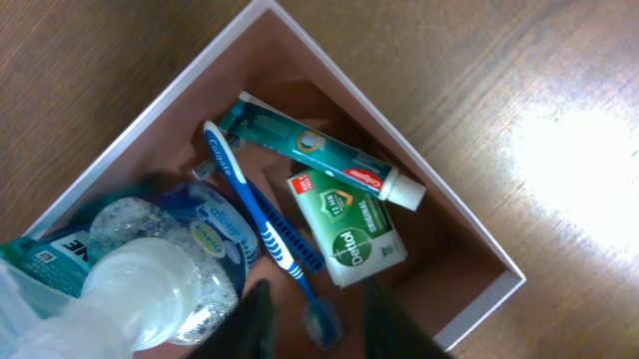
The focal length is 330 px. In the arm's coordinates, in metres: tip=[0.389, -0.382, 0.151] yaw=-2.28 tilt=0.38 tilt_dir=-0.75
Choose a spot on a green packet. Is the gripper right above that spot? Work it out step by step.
Green packet: pixel (362, 248)
Where the gripper would land: (316, 214)
Offset right in the picture: about 0.032 m
Offset up in the picture: about -0.024 m
Picture right, in the arm's axes = (cos(yaw), sin(yaw)) = (cos(-2.28), sin(-2.28)) = (-0.651, -0.759)
Picture up, in the arm's axes = (-sin(yaw), cos(yaw)) = (0.759, -0.651)
Move = offset right * picture right + offset up * picture up = 0.032 * (-0.651, -0.759) + (-0.024) * (0.759, -0.651) = (-0.039, -0.009) m
New position = tip + move = (0.389, -0.382) + (-0.039, -0.009) = (0.350, -0.391) m
Length of the move = sqrt((-0.039)^2 + (-0.009)^2) = 0.040 m
Lined up (within 0.02 m)? 0.040 >= 0.02, so no
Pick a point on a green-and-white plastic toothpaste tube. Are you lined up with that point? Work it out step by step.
Green-and-white plastic toothpaste tube: pixel (254, 121)
Where the gripper would land: (316, 214)
Offset right in the picture: about -0.043 m
Offset up in the picture: about 0.063 m
Picture right, in the arm's axes = (cos(yaw), sin(yaw)) = (cos(-2.28), sin(-2.28)) = (-0.651, -0.759)
Picture up, in the arm's axes = (-sin(yaw), cos(yaw)) = (0.759, -0.651)
Move = offset right * picture right + offset up * picture up = -0.043 * (-0.651, -0.759) + 0.063 * (0.759, -0.651) = (0.076, -0.008) m
New position = tip + move = (0.389, -0.382) + (0.076, -0.008) = (0.465, -0.390) m
Length of the move = sqrt(0.076^2 + (-0.008)^2) = 0.076 m
Lined up (within 0.02 m)? 0.076 >= 0.02, so no
